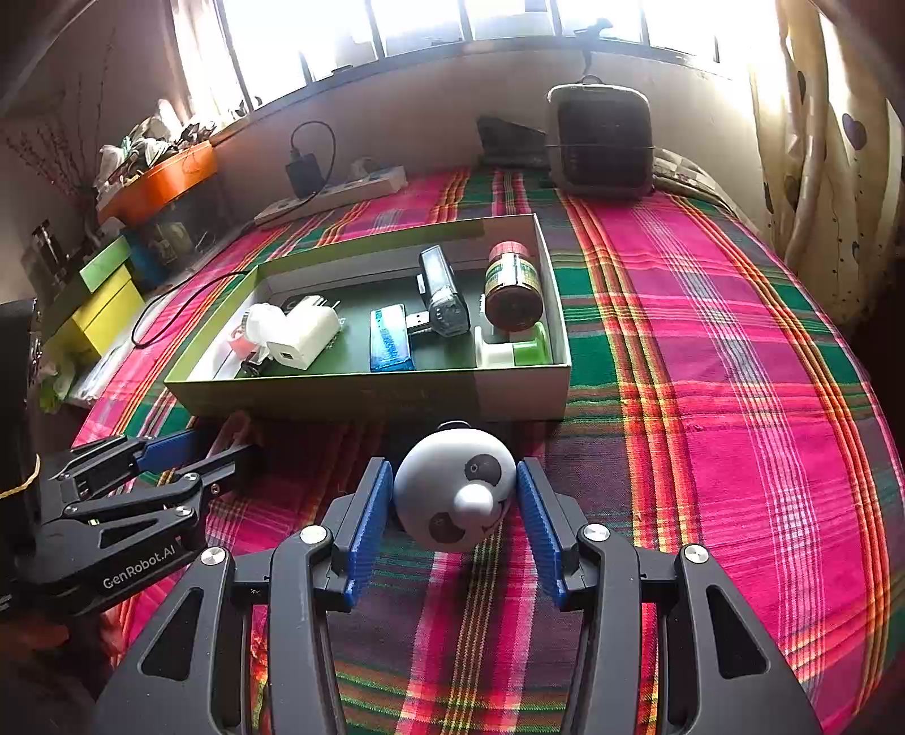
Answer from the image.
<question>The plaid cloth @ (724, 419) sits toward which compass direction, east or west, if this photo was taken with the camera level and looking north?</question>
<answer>east</answer>
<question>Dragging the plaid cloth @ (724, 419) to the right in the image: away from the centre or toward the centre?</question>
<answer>away from the centre</answer>
